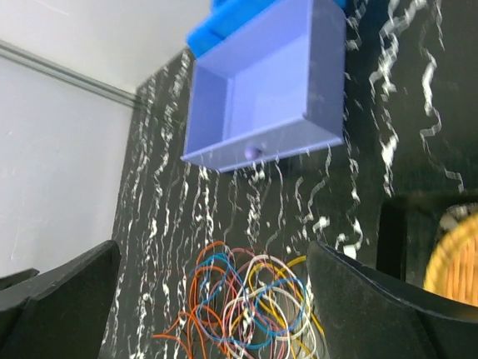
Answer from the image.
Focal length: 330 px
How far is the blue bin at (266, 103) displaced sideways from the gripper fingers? Right: 7.5cm
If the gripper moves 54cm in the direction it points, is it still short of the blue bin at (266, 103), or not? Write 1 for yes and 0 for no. 0
